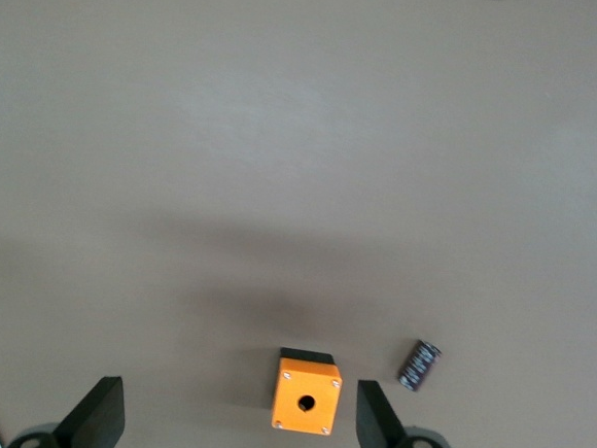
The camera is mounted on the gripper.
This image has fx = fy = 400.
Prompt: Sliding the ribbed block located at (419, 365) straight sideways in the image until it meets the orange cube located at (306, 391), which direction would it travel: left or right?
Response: Left.

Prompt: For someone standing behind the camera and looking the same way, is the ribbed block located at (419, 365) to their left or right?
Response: Right.

